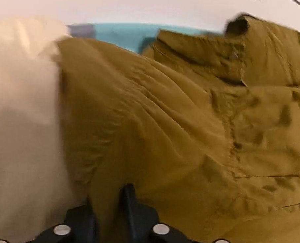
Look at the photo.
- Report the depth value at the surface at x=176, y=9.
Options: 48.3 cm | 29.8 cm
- 29.8 cm
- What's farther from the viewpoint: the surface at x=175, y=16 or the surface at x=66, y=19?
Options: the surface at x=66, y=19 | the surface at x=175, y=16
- the surface at x=175, y=16
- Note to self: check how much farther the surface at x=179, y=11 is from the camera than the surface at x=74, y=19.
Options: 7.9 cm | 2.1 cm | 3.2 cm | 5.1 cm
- 5.1 cm
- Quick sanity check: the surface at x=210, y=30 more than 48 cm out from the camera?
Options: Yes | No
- No
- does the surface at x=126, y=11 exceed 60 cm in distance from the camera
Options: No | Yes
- No
